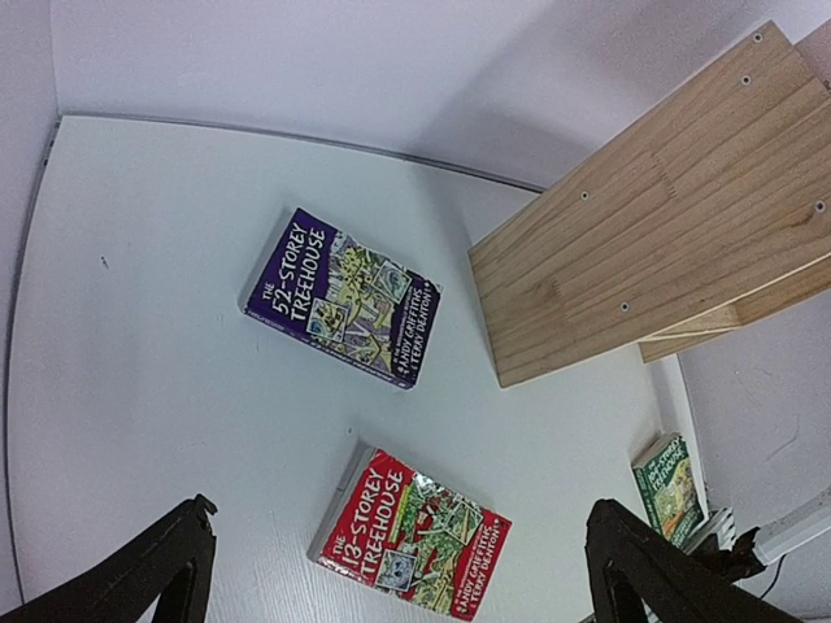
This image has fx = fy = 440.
Q: On a mirror-reversed display of this view, which side of the green book at column 662, row 470 would the purple book at column 327, row 291 show up on, left or right?
A: right
Q: In a coordinate system for this image where y increases upward, would the purple book at column 327, row 291 get a lower y value than the green book at column 662, row 470?
A: no
Q: Which way, left or right in the camera view, would the red book at column 408, row 537 need to slide to close the horizontal gap with the green book at column 662, row 470?
A: right
Q: Ranking the objects by how close they appear to the image's bottom edge, closest first, does the purple book at column 327, row 291 rank above the green book at column 662, row 470?
A: no
Q: Relative to the green book at column 662, row 470, does the red book at column 408, row 537 belong to the background or the foreground of the shot?
A: the foreground
